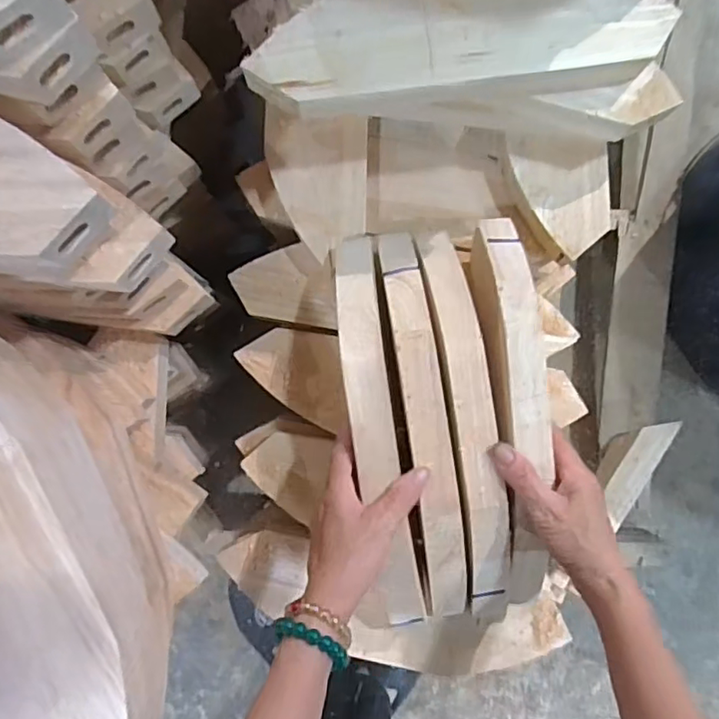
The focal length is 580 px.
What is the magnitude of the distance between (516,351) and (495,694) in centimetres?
71.2

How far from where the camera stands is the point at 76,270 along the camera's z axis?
0.363 meters

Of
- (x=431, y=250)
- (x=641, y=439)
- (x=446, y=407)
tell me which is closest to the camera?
(x=446, y=407)

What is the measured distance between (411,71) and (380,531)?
34.7 cm

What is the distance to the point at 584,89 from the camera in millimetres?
471

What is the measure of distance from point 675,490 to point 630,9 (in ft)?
2.405

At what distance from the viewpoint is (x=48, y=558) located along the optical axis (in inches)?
11.52

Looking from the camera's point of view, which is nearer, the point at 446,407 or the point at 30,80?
the point at 30,80

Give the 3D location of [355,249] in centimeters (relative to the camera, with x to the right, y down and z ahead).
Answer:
(-0.4, -9.7, 50.9)

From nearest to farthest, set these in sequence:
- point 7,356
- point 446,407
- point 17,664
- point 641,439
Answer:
1. point 17,664
2. point 7,356
3. point 446,407
4. point 641,439

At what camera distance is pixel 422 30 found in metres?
0.443

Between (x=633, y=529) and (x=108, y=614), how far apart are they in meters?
0.827

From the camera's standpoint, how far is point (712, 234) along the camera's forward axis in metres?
0.851

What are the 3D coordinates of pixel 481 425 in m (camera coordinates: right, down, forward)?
(0.095, 0.052, 0.452)

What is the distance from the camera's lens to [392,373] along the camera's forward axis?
463 millimetres

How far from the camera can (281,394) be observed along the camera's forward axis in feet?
1.794

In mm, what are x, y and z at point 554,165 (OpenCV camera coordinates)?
(181, -180, 536)

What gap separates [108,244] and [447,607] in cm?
39.3

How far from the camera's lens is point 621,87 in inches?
18.57

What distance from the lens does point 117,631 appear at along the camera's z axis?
0.970 ft

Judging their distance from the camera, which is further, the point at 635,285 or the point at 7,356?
the point at 635,285

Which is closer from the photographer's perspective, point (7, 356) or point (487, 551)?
point (7, 356)

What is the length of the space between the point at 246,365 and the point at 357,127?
0.242m
